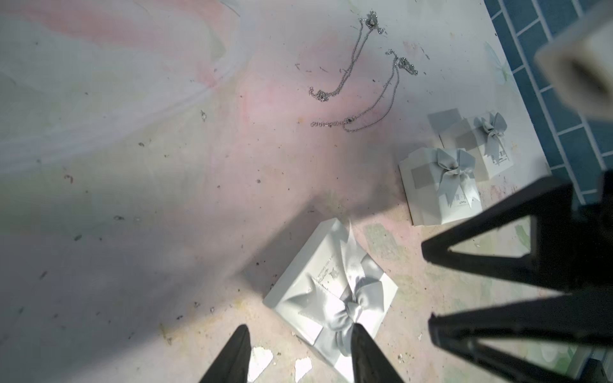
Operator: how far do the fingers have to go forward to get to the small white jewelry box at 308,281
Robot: I'd say 0.040 meters.
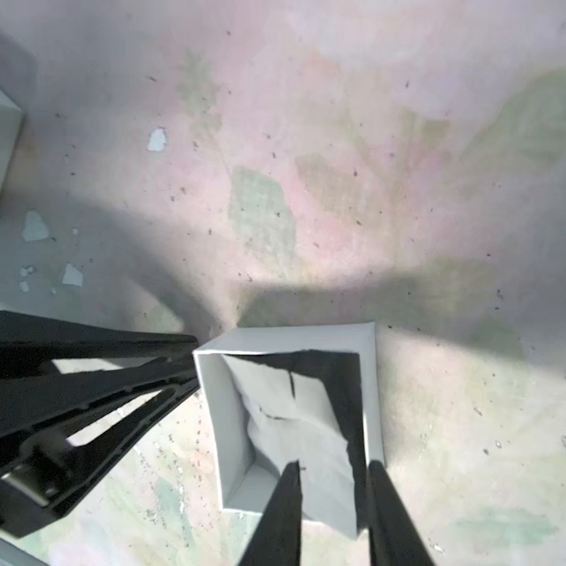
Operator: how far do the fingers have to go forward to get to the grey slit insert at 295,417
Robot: I'd say 0.031 meters.
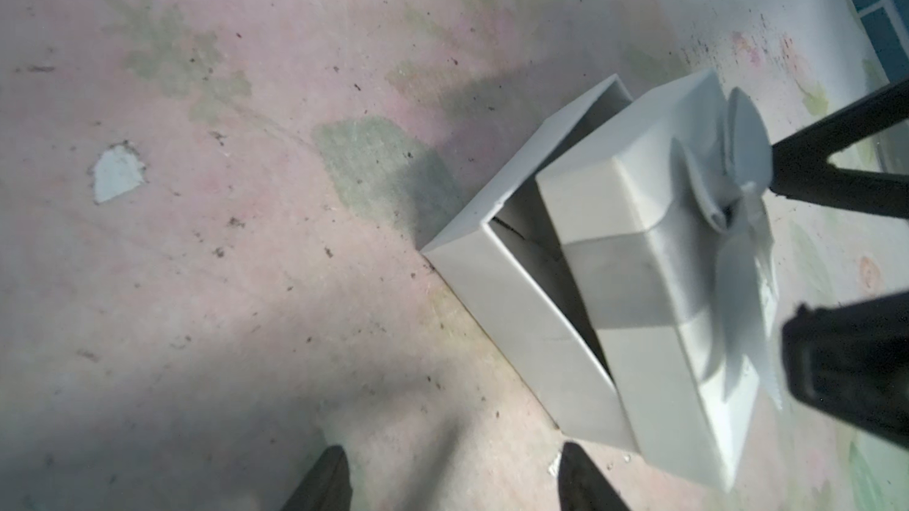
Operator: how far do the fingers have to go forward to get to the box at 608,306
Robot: I'd say 0.011 meters.
